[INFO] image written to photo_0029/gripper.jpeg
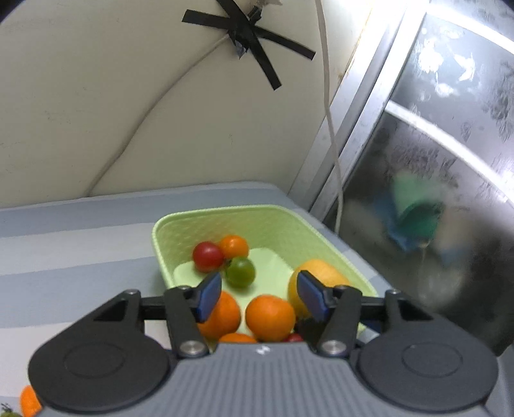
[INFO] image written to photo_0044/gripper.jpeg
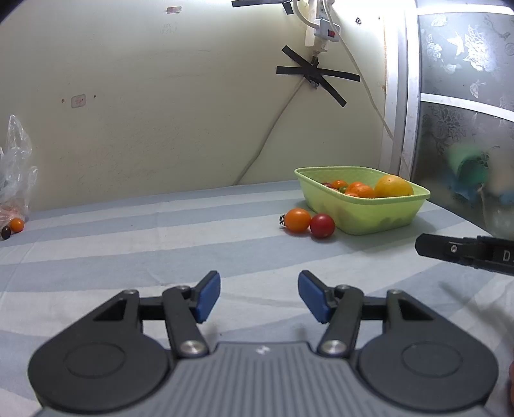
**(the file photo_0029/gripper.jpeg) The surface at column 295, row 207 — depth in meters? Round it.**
0.44m

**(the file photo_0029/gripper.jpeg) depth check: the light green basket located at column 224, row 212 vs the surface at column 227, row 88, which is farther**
the surface at column 227, row 88

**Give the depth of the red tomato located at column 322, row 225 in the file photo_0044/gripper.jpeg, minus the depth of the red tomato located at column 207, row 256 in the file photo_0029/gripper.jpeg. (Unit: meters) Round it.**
0.05m

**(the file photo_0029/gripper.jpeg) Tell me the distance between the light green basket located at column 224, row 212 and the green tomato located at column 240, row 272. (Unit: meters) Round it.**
0.06m

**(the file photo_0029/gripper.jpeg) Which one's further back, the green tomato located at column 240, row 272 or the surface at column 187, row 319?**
the green tomato located at column 240, row 272

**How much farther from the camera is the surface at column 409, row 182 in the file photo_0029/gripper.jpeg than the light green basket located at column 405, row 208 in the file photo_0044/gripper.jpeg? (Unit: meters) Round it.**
0.12m

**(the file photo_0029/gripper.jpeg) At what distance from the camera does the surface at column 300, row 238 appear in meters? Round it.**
0.27m

